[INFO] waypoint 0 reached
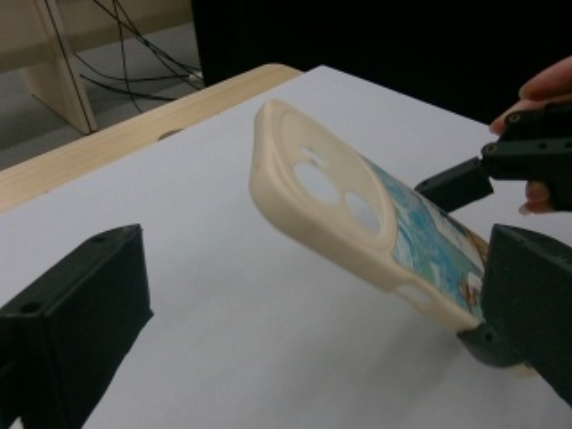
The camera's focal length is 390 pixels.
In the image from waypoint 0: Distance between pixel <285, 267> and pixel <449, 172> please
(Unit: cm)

roughly 14 centimeters

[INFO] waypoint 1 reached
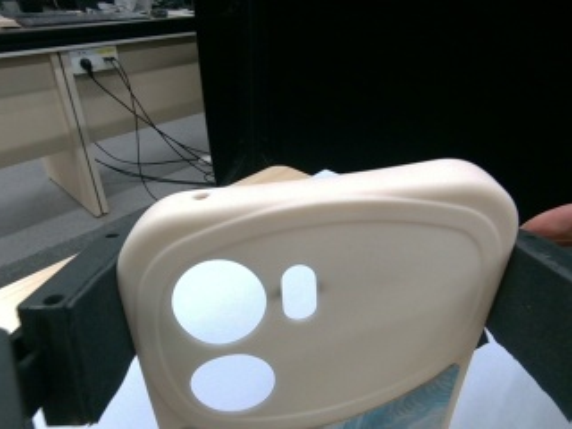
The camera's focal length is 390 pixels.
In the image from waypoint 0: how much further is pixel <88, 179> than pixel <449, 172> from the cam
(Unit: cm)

About 15 centimeters.

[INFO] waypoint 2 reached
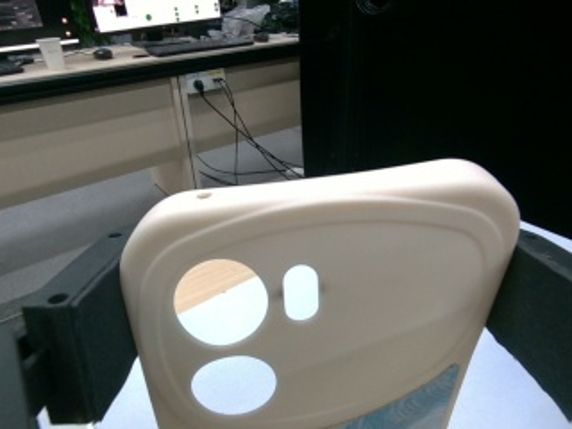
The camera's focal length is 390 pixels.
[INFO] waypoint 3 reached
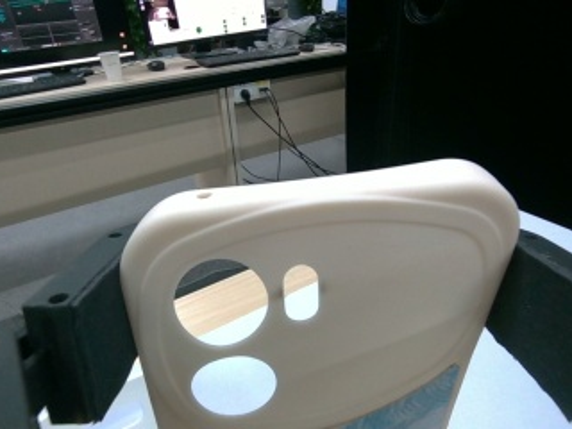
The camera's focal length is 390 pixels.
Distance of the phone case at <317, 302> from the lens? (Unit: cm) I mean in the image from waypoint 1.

8 centimeters or so.

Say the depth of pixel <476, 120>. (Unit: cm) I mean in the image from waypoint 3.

Roughly 119 centimeters from the viewpoint.

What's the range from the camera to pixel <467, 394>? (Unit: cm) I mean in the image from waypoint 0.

I'd say 23 centimeters.

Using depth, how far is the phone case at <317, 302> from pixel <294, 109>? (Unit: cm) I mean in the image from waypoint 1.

Roughly 129 centimeters in a straight line.

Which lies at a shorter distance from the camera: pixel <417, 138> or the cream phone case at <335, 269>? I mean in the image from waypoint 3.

The cream phone case at <335, 269> is nearer.

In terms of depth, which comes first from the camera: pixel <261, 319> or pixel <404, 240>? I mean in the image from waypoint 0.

Pixel <404, 240>, by the look of it.

